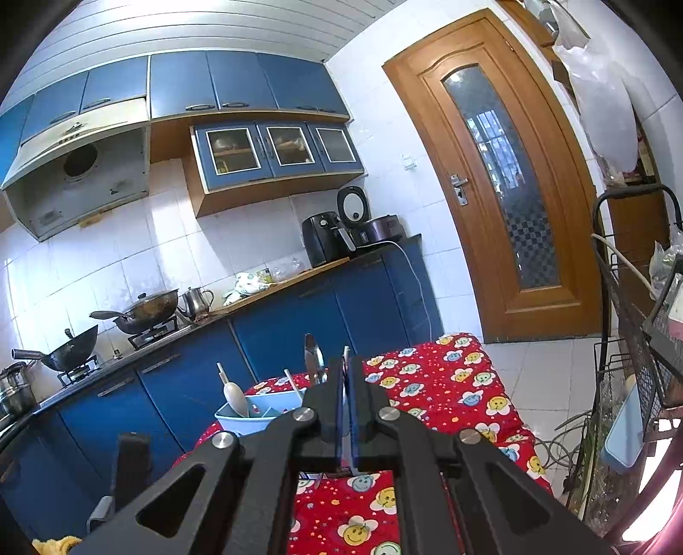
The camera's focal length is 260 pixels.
> Of pixel (354, 202) and pixel (531, 210), which one is farther from the camera?
(A) pixel (531, 210) (B) pixel (354, 202)
B
> closest to cam between pixel (548, 302) and pixel (298, 245)?
(A) pixel (298, 245) (B) pixel (548, 302)
B
> Which lies at the greater depth: pixel (474, 443) or pixel (218, 290)?
(A) pixel (474, 443) (B) pixel (218, 290)
B
> Estimate the distance that separates pixel (474, 443) and pixel (298, 245).
(A) 110.9 centimeters (B) 164.7 centimeters
B
